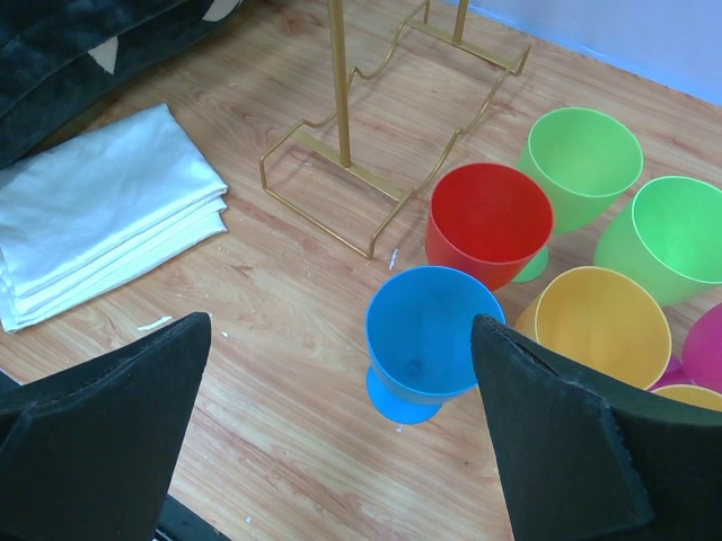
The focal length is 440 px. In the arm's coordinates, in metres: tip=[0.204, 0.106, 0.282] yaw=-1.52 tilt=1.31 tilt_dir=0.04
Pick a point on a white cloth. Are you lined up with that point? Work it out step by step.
White cloth: at (106, 205)
Spot straight below the gripper: (344, 419)
Error right in the picture ≈ -0.259 m
Error up in the picture ≈ 0.217 m
Picture right, in the arm's axes = (cos(yaw), sin(yaw)) = (cos(-1.52), sin(-1.52)) = (0.051, -0.999)
Picture up, in the arm's axes = (-sin(yaw), cos(yaw)) = (0.999, 0.051)
Move = error right × picture right + error up × picture up = -0.259 × (0.051, -0.999) + 0.217 × (0.999, 0.051) = (0.204, 0.270) m
Goal = tip + move = (0.204, 0.106) + (0.204, 0.270) = (0.408, 0.376) m
Distance to move = √(0.204² + 0.270²) = 0.338 m
Lined up (within 0.02 m)? 0.338 ≥ 0.02, so no
